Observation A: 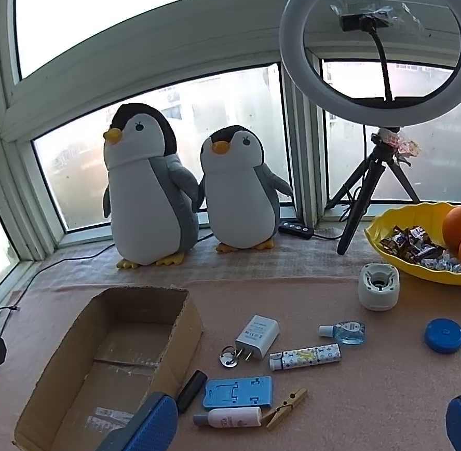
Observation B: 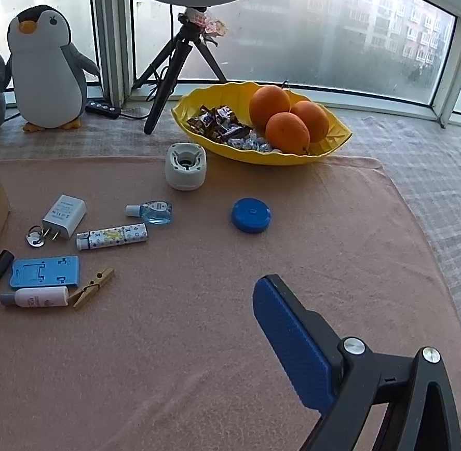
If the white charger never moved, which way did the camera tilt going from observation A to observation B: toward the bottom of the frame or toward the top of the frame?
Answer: toward the bottom of the frame
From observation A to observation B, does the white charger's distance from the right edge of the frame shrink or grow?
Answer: grow
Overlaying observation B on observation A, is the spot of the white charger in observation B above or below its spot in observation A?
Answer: above
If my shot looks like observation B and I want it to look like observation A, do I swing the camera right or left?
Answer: left
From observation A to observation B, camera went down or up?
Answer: down
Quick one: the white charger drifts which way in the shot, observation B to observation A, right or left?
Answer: right
